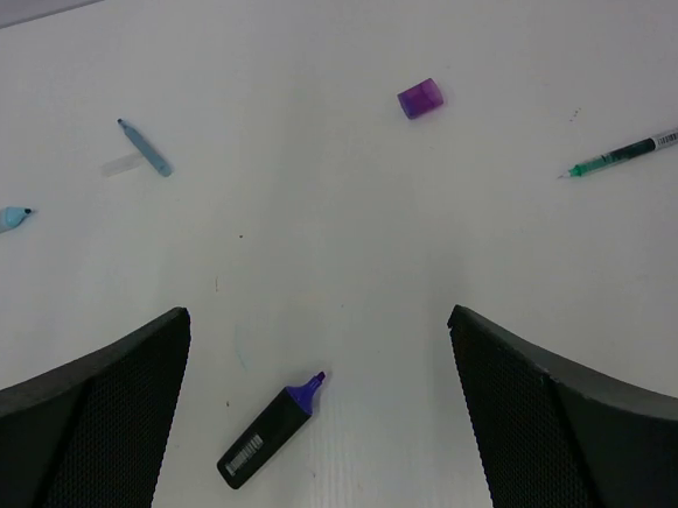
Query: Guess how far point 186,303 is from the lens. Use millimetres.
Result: 377 millimetres
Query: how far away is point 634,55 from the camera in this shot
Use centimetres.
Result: 35.9 centimetres
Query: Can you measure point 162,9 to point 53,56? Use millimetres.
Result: 157 millimetres
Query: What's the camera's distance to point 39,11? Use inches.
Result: 24.1 inches
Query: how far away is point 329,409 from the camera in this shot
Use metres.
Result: 0.317 metres
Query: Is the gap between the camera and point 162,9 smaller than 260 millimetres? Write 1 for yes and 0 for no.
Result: 0
